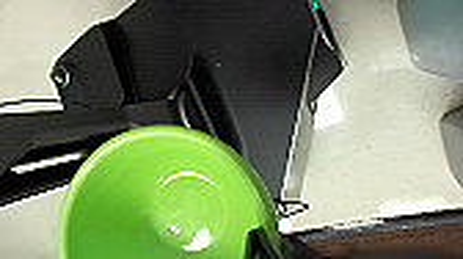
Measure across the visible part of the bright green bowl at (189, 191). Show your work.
Real span ~ 13.1 cm
Opposite edges: (67, 191), (265, 191)
Apparent span = 265 - 67 = 198 px
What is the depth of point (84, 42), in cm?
59.4
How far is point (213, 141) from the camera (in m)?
0.17
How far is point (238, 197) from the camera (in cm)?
17.1
